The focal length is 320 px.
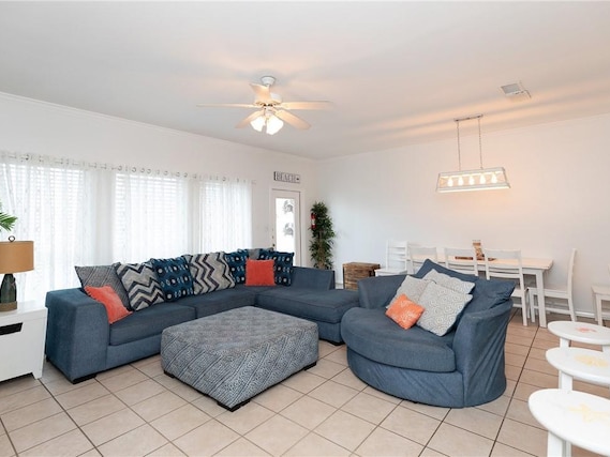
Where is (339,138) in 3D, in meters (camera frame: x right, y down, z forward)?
(0.53, -1.41, 5.13)

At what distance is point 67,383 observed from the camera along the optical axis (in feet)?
8.93

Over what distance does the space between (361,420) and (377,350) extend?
0.53m

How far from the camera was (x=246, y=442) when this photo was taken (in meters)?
2.01

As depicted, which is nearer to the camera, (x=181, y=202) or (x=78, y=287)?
(x=78, y=287)

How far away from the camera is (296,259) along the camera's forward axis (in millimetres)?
6592

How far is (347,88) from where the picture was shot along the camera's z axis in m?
3.16

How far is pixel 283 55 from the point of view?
98.3 inches

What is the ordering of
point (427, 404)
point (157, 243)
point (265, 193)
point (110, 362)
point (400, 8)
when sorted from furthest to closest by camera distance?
point (265, 193)
point (157, 243)
point (110, 362)
point (427, 404)
point (400, 8)

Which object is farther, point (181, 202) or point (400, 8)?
point (181, 202)

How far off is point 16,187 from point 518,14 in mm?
4455

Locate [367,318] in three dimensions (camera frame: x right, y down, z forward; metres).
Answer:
(0.56, 0.83, 3.01)

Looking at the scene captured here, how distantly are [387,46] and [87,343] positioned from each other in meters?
3.44

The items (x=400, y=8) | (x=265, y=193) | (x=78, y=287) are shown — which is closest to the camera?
(x=400, y=8)

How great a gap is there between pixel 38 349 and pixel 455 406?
347 cm

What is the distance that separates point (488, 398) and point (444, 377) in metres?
0.41

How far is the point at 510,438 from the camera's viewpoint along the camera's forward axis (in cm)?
210

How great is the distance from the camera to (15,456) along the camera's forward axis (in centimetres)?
185

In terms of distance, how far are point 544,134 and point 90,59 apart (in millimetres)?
5472

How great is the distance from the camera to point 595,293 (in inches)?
153

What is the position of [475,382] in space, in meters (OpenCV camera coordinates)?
(1.23, 1.12, 2.42)

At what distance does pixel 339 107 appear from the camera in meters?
3.69
